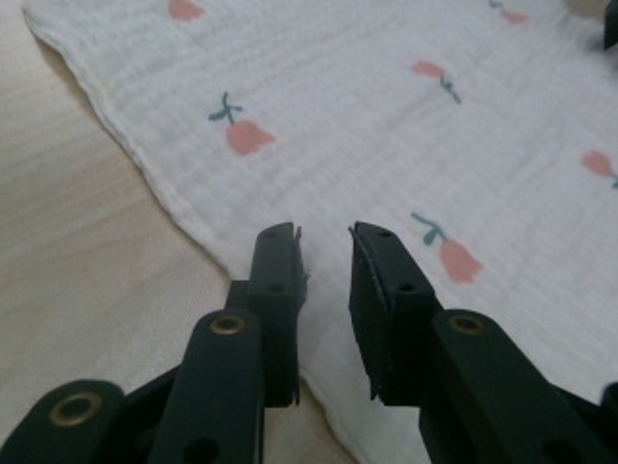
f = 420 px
Between the surface at (x=10, y=118) and the surface at (x=400, y=377), the one that comes first in depth is the surface at (x=400, y=377).
The camera sees the surface at (x=450, y=145) at a depth of 18.0cm.
The z-distance from the camera to the surface at (x=383, y=379) is 7.3cm.
From where the picture was taken, the surface at (x=468, y=300) is about 13.9cm away.
The range from the camera to the surface at (x=167, y=118) is 14.7cm.
